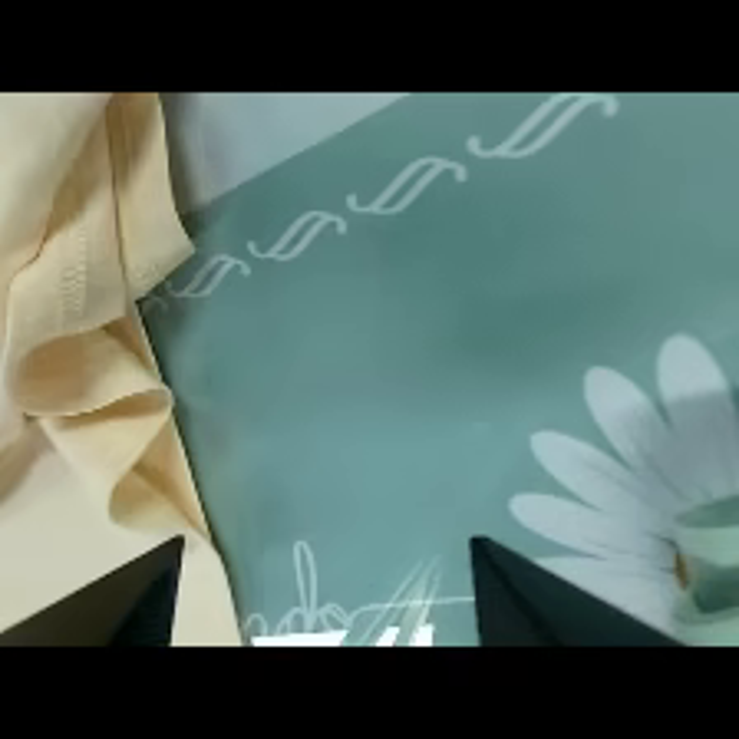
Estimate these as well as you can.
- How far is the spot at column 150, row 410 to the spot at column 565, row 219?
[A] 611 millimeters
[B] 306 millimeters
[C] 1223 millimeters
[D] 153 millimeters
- D
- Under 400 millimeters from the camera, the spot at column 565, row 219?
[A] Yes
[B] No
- A
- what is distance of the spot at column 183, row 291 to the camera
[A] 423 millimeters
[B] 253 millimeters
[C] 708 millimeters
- B
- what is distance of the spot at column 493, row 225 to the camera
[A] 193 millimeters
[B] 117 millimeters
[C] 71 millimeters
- A
